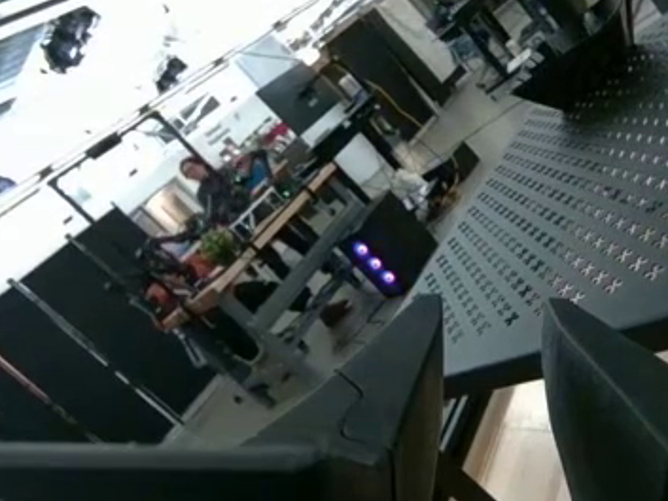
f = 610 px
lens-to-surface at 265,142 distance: 355 centimetres
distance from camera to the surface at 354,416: 7 centimetres
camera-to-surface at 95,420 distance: 378 centimetres
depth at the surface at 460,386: 25 centimetres
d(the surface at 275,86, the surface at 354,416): 359 centimetres
